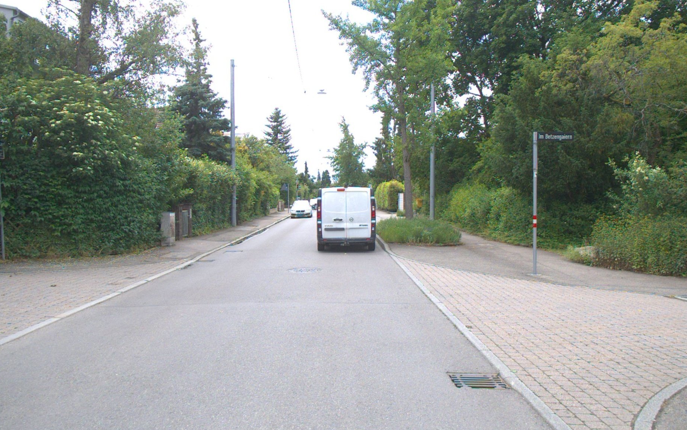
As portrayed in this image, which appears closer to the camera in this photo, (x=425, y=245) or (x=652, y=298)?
(x=652, y=298)

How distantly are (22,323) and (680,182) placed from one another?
15197 mm

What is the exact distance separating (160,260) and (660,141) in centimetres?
1849

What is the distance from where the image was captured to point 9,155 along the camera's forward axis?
14673 mm

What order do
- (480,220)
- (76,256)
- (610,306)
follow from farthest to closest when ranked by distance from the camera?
(480,220) > (76,256) > (610,306)

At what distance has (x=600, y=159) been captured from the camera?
65.7ft

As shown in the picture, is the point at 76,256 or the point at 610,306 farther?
the point at 76,256

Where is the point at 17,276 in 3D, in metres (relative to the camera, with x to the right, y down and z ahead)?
(-7.01, 1.25, 12.96)

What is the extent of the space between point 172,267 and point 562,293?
922cm

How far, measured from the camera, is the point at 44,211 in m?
15.2

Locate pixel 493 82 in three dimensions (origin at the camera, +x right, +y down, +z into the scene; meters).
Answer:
(8.86, -7.42, 35.22)

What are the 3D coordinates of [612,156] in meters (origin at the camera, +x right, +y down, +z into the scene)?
(9.27, -1.91, 20.58)

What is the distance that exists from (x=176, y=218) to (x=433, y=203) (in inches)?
672

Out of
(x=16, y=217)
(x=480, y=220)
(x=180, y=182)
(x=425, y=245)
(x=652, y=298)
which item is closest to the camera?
(x=652, y=298)

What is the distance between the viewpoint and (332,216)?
58.7ft

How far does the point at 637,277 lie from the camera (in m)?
14.2

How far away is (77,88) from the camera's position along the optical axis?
1541cm

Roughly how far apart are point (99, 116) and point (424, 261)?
29.7 ft

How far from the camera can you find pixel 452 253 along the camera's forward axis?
17562 mm

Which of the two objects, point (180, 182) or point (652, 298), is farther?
point (180, 182)

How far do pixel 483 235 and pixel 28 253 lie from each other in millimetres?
16782

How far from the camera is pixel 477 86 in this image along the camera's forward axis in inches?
1448

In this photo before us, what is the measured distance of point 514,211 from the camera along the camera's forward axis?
22028mm
